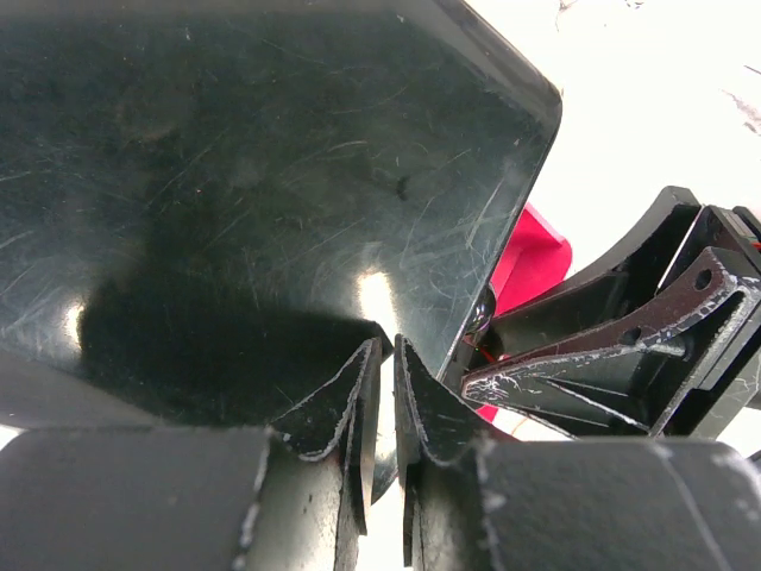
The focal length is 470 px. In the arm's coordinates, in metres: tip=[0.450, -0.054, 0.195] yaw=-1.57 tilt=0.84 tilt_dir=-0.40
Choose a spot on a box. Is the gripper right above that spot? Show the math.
Box: at (238, 179)
Going straight down, the gripper lands at: (373, 341)
Gap right in the image ≈ -0.041 m
Gap up in the image ≈ 0.052 m
Image right, in the arm's axes = (cos(yaw), sin(yaw)) = (cos(-1.57), sin(-1.57)) = (0.001, -1.000)
Image up, in the arm's axes = (-sin(yaw), cos(yaw)) = (1.000, 0.001)
Move = gap right · image right + gap up · image up = -0.041 · (0.001, -1.000) + 0.052 · (1.000, 0.001) = (0.052, 0.041) m
Target = tip + move = (0.450, -0.054) + (0.052, 0.041) = (0.502, -0.013) m
Length of the move = √(0.052² + 0.041²) = 0.066 m
Lined up (within 0.02 m)? 0.066 ≥ 0.02, so no
